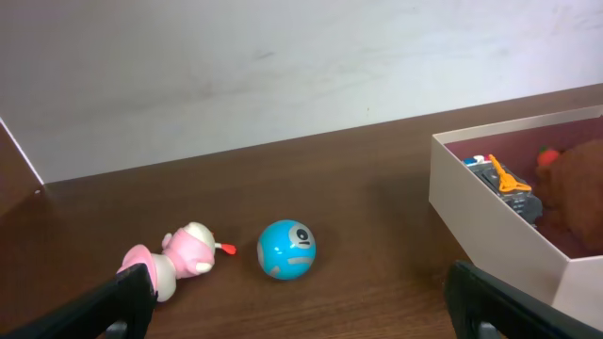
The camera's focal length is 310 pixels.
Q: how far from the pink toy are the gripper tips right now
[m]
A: 0.263 meters
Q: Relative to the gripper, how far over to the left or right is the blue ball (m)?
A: 0.015 meters left
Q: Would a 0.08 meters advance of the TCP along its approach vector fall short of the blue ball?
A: yep
